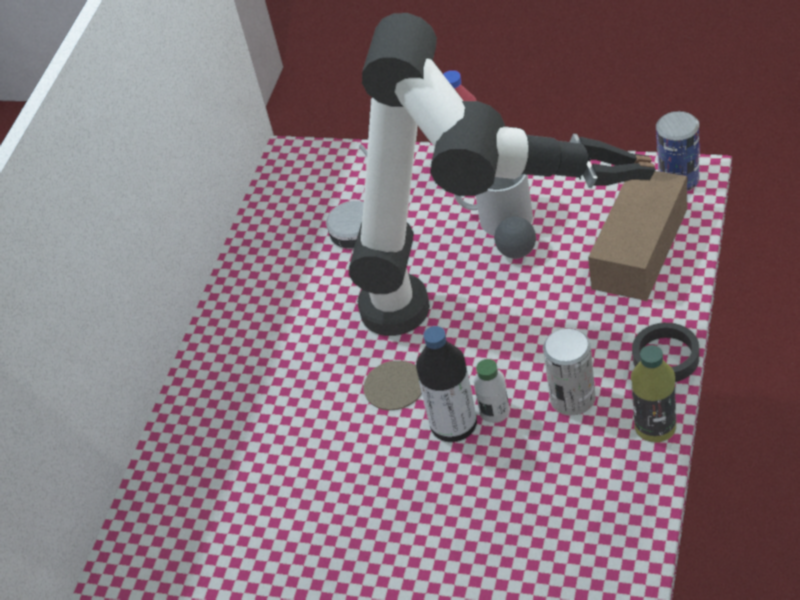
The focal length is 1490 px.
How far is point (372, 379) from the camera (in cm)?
224.0
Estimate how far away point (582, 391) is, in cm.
210.1
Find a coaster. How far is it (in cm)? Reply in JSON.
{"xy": [392, 385], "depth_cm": 222.6}
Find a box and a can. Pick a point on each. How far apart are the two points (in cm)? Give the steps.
Box: pixel (638, 235), depth ≈ 225.8 cm
Can: pixel (345, 223), depth ≈ 243.3 cm
Offset in the image plane ≈ 45.2 cm
Depth offset = 243.3 - 225.8 = 17.5 cm
Straight-line distance = √(offset in the image plane² + depth offset²) = √(45.2² + 17.5²) = 48.5 cm
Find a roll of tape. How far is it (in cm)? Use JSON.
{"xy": [671, 333], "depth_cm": 219.8}
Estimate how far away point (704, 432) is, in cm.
311.0
